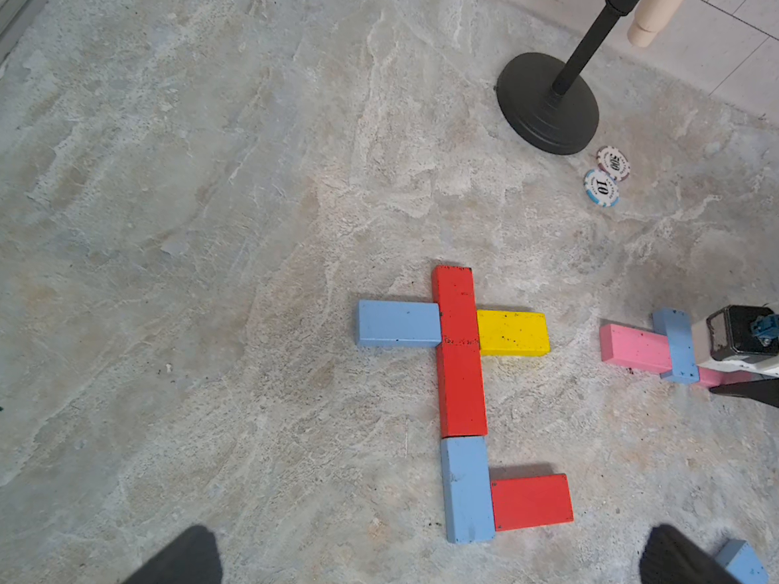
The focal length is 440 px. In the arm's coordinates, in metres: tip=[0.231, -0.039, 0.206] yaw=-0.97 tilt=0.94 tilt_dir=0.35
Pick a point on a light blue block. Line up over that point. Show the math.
Light blue block: at (674, 345)
Where the gripper would land: (327, 516)
Error right in the picture: about 0.284 m
Error up in the picture: about 0.121 m
Picture right, in the arm's axes = (cos(yaw), sin(yaw)) = (cos(-0.97), sin(-0.97)) = (0.565, -0.825)
Picture up, in the arm's axes = (-sin(yaw), cos(yaw)) = (0.825, 0.565)
Move = error right * picture right + error up * picture up = 0.284 * (0.565, -0.825) + 0.121 * (0.825, 0.565) = (0.260, -0.166) m
Goal = tip + move = (0.231, -0.039) + (0.260, -0.166) = (0.491, -0.205) m
Distance to move = sqrt(0.260^2 + (-0.166)^2) = 0.308 m
Lined up before moving (within 0.02 m)? 0.308 >= 0.02, so no
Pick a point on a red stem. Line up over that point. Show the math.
Red stem: at (458, 352)
Where the gripper would land: (327, 516)
Error right in the picture: about 0.082 m
Error up in the picture: about 0.098 m
Picture right, in the arm's axes = (cos(yaw), sin(yaw)) = (cos(-0.97), sin(-0.97)) = (0.565, -0.825)
Picture up, in the arm's axes = (-sin(yaw), cos(yaw)) = (0.825, 0.565)
Move = error right * picture right + error up * picture up = 0.082 * (0.565, -0.825) + 0.098 * (0.825, 0.565) = (0.127, -0.012) m
Goal = tip + move = (0.231, -0.039) + (0.127, -0.012) = (0.358, -0.051) m
Distance to move = sqrt(0.127^2 + (-0.012)^2) = 0.128 m
Lined up before moving (within 0.02 m)? 0.128 >= 0.02, so no
